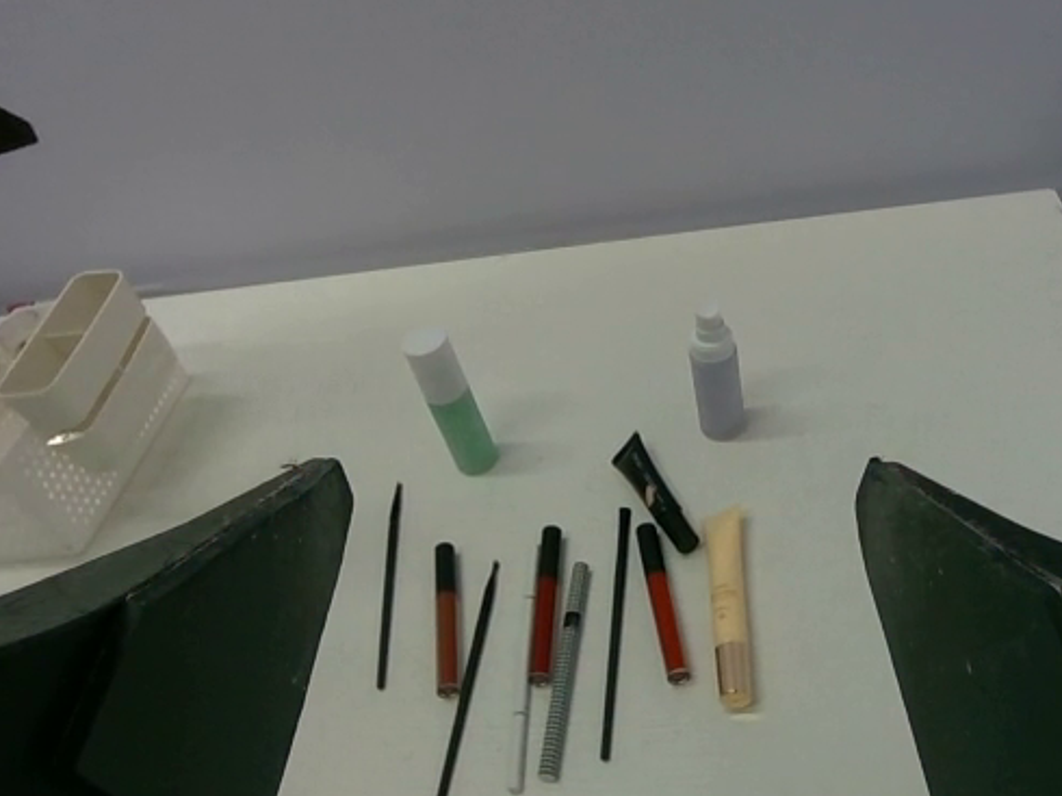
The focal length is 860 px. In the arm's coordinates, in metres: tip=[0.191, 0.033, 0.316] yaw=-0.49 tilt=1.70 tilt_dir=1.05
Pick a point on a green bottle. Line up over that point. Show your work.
Green bottle: pixel (454, 408)
Going straight down, the gripper lands: below the picture
Error right in the picture ≈ -0.159 m
Error up in the picture ≈ 0.306 m
Picture right, in the arm's axes = (cos(yaw), sin(yaw)) = (cos(-0.49), sin(-0.49)) = (0.882, -0.471)
Picture up, in the arm's axes = (-sin(yaw), cos(yaw)) = (0.471, 0.882)
Move = error right * picture right + error up * picture up = -0.159 * (0.882, -0.471) + 0.306 * (0.471, 0.882) = (0.004, 0.345) m
Goal = tip + move = (0.191, 0.033) + (0.004, 0.345) = (0.195, 0.378) m
Length of the move = sqrt(0.004^2 + 0.345^2) = 0.345 m
Lined up already (within 0.02 m)? 0.345 >= 0.02, so no
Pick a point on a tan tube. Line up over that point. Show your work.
Tan tube: pixel (727, 634)
Going straight down, the gripper lands: below the picture
Error right in the picture ≈ 0.000 m
Error up in the picture ≈ 0.149 m
Picture right, in the arm's axes = (cos(yaw), sin(yaw)) = (cos(-0.49), sin(-0.49)) = (0.882, -0.471)
Picture up, in the arm's axes = (-sin(yaw), cos(yaw)) = (0.471, 0.882)
Move = error right * picture right + error up * picture up = 0.000 * (0.882, -0.471) + 0.149 * (0.471, 0.882) = (0.070, 0.131) m
Goal = tip + move = (0.191, 0.033) + (0.070, 0.131) = (0.261, 0.164) m
Length of the move = sqrt(0.070^2 + 0.131^2) = 0.149 m
Lined up already (within 0.02 m)? 0.149 >= 0.02, so no
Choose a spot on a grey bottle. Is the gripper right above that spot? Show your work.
Grey bottle: pixel (716, 378)
Going straight down, the gripper lands: below the picture
Error right in the picture ≈ 0.015 m
Error up in the picture ≈ 0.303 m
Picture right, in the arm's axes = (cos(yaw), sin(yaw)) = (cos(-0.49), sin(-0.49)) = (0.882, -0.471)
Picture up, in the arm's axes = (-sin(yaw), cos(yaw)) = (0.471, 0.882)
Move = error right * picture right + error up * picture up = 0.015 * (0.882, -0.471) + 0.303 * (0.471, 0.882) = (0.156, 0.260) m
Goal = tip + move = (0.191, 0.033) + (0.156, 0.260) = (0.347, 0.293) m
Length of the move = sqrt(0.156^2 + 0.260^2) = 0.303 m
Lined up (within 0.02 m)? 0.303 >= 0.02, so no
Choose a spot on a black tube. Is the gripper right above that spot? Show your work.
Black tube: pixel (655, 493)
Going straight down, the gripper lands: below the picture
Error right in the picture ≈ -0.034 m
Error up in the picture ≈ 0.251 m
Picture right, in the arm's axes = (cos(yaw), sin(yaw)) = (cos(-0.49), sin(-0.49)) = (0.882, -0.471)
Picture up, in the arm's axes = (-sin(yaw), cos(yaw)) = (0.471, 0.882)
Move = error right * picture right + error up * picture up = -0.034 * (0.882, -0.471) + 0.251 * (0.471, 0.882) = (0.088, 0.237) m
Goal = tip + move = (0.191, 0.033) + (0.088, 0.237) = (0.279, 0.270) m
Length of the move = sqrt(0.088^2 + 0.237^2) = 0.253 m
Lined up (within 0.02 m)? 0.253 >= 0.02, so no
